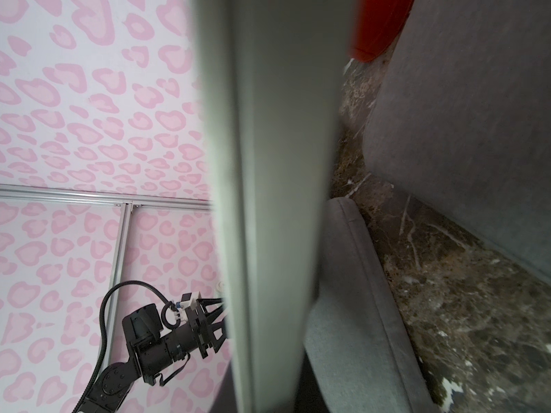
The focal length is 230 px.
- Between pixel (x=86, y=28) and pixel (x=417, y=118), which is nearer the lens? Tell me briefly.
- Pixel (x=417, y=118), it seems.
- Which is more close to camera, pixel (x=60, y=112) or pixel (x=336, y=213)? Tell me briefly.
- Pixel (x=336, y=213).
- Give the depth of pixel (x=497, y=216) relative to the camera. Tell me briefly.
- The camera is 14.7 centimetres from pixel (x=497, y=216).
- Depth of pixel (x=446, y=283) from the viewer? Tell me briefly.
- Looks like 20.1 centimetres.
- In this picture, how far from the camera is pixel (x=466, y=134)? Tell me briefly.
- Pixel (x=466, y=134) sits about 16.1 centimetres away.
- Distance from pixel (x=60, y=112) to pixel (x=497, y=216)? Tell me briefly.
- That's roughly 77.9 centimetres.
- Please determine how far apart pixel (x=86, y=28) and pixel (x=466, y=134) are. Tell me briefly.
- I get 57.5 centimetres.
